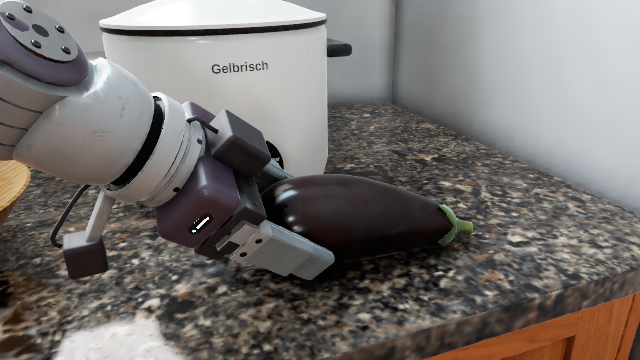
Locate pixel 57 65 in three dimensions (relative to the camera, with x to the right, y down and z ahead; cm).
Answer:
(-12.4, -5.4, 22.1)

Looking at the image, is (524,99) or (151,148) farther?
(524,99)

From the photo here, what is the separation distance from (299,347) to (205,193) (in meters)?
0.126

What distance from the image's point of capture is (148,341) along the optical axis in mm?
323

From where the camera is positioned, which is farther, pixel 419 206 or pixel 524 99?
pixel 524 99

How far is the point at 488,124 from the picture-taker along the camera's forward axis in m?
0.697

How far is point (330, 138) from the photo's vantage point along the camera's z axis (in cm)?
73.9

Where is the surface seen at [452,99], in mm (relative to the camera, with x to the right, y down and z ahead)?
(218, -132, 771)

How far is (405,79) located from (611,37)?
433 millimetres

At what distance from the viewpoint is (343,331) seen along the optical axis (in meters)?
0.328

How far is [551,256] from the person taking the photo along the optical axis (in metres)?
0.412

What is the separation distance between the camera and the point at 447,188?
0.552m

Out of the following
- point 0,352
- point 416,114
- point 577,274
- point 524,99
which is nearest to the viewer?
point 0,352

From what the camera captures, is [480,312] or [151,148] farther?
[480,312]

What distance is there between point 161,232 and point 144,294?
11.9 cm

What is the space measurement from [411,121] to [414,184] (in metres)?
0.281

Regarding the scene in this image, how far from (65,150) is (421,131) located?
0.609 metres

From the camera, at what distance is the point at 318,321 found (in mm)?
338

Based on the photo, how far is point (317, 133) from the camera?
1.695 feet

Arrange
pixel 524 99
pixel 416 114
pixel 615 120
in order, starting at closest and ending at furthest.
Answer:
pixel 615 120 → pixel 524 99 → pixel 416 114

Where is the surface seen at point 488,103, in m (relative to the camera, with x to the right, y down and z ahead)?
(0.248, -0.113, 0.690)

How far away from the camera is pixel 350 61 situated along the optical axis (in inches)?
35.58

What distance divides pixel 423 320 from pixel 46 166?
0.850 ft
